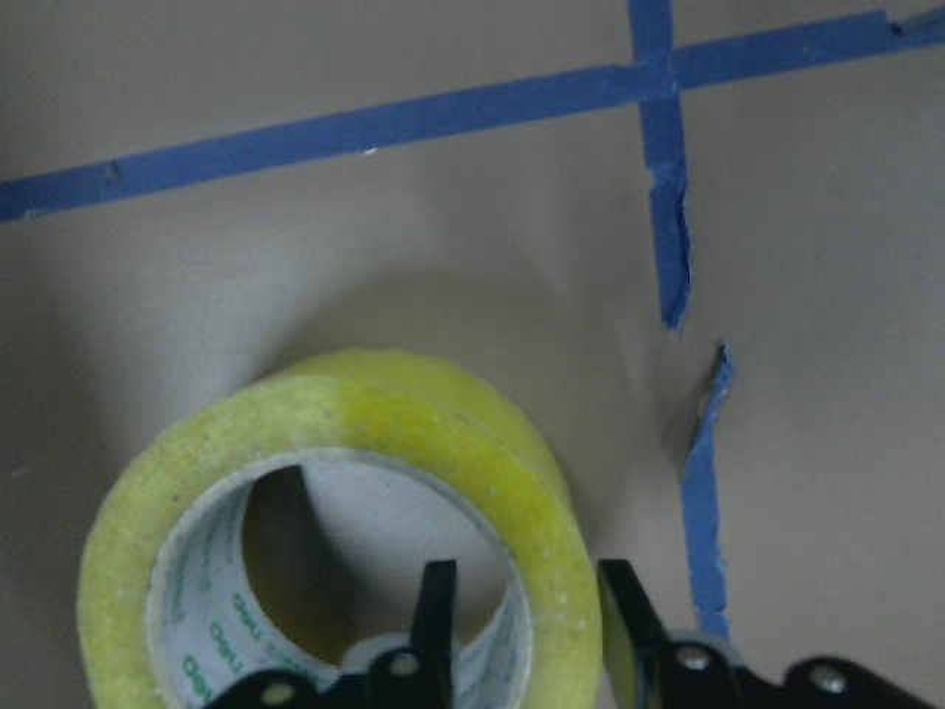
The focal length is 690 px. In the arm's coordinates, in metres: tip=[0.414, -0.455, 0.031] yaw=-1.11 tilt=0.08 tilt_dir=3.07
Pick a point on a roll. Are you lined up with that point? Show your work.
Roll: at (174, 627)
Going straight down, the gripper lands at: (526, 603)
Gap right in the picture ≈ -0.076 m
Gap up in the picture ≈ 0.004 m
Picture right, in the arm's axes = (cos(yaw), sin(yaw)) = (cos(-1.11), sin(-1.11)) = (0.445, -0.896)
Picture up, in the arm's axes = (-sin(yaw), cos(yaw)) = (0.896, 0.445)
Move = gap right × picture right + gap up × picture up = -0.076 × (0.445, -0.896) + 0.004 × (0.896, 0.445) = (-0.030, 0.070) m
New position = tip + move = (0.414, -0.455) + (-0.030, 0.070) = (0.384, -0.385) m
Distance to move = √((-0.030)² + 0.070²) = 0.076 m
Lined up (within 0.02 m)? 0.076 ≥ 0.02, so no
